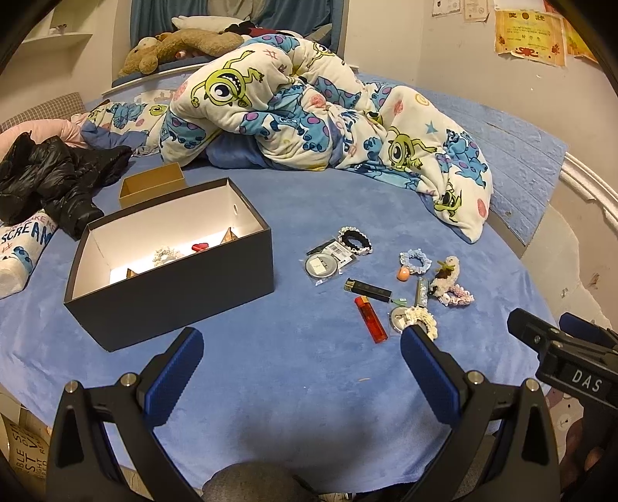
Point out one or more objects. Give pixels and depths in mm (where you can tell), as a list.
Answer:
- smaller gold box (153, 185)
- red lighter (371, 319): 335 mm
- dark box (170, 286): 260 mm
- blue plush bed cover (294, 406): 247 mm
- black lighter (367, 288): 374 mm

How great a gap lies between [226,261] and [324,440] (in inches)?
9.84

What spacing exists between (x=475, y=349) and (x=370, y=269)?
24.1cm

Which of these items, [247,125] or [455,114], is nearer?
[247,125]

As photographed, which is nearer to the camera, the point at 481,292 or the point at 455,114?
the point at 481,292

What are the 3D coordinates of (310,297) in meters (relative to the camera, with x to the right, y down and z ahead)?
(0.012, 0.062, 0.372)

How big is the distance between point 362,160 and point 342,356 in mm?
694

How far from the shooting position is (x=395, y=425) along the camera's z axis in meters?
0.224

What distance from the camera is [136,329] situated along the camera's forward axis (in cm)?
26.5

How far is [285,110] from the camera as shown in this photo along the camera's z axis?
70.1 centimetres

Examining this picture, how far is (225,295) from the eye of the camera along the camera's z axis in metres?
0.325

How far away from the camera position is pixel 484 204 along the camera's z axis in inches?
20.88

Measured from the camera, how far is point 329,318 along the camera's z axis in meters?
0.345

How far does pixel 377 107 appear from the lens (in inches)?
29.78

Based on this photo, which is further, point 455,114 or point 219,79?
point 455,114

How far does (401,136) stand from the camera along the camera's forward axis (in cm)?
72.1

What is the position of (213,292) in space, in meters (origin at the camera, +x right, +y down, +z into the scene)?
(-0.123, 0.046, 0.308)

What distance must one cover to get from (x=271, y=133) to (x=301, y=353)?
2.101 feet
